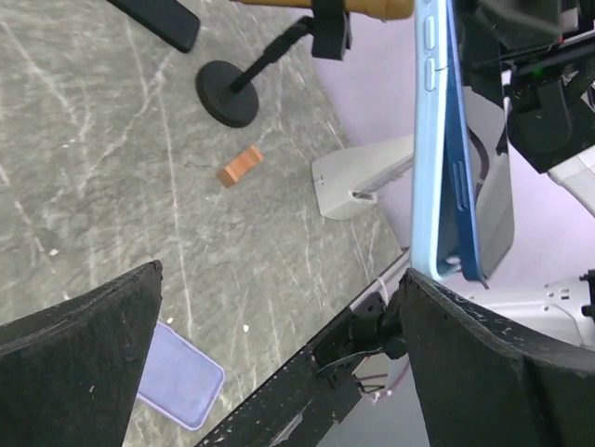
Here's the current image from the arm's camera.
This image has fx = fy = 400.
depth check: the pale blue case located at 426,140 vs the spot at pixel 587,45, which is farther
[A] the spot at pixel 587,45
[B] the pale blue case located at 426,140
[A]
